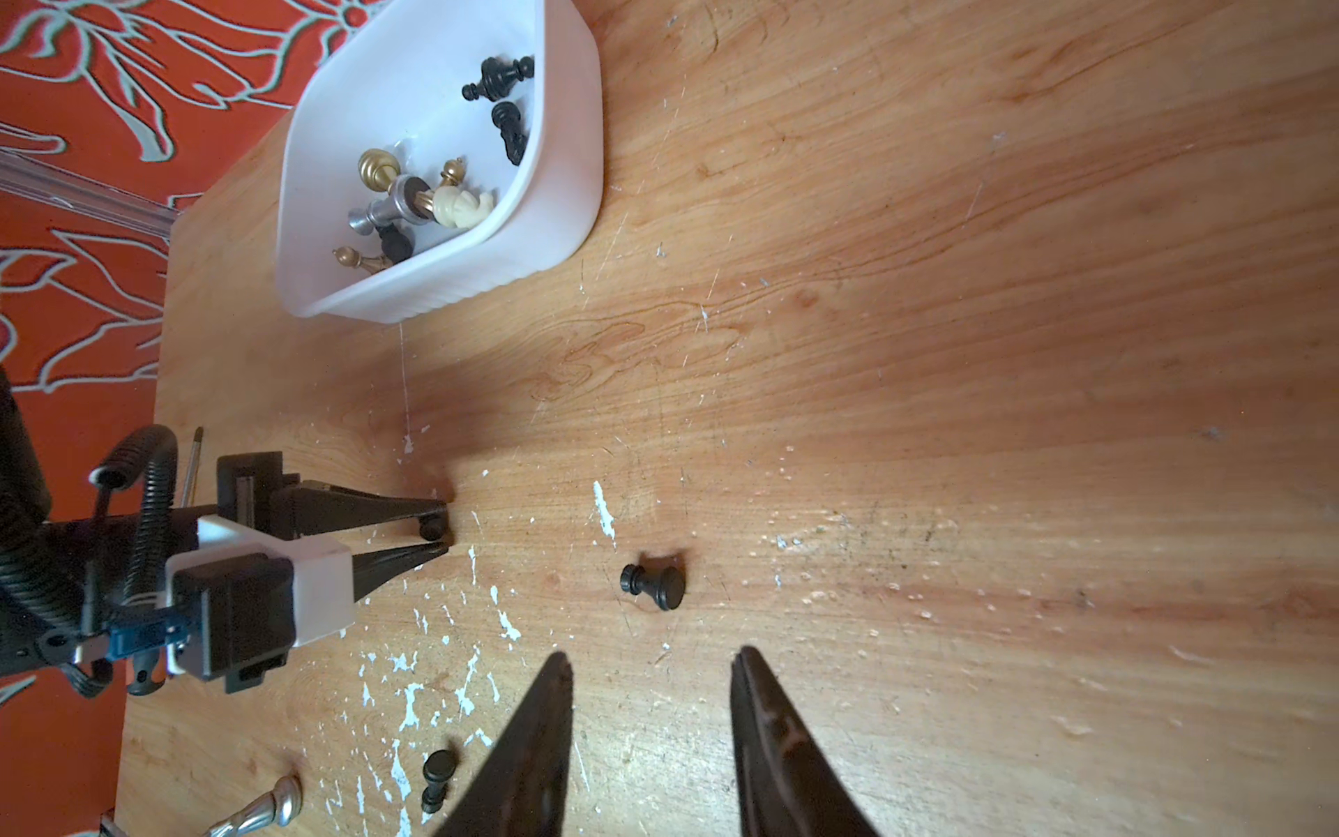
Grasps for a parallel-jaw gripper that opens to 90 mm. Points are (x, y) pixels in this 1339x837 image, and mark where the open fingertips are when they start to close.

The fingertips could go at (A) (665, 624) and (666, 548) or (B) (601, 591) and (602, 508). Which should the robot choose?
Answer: A

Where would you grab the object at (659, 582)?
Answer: [[655, 540], [657, 631]]

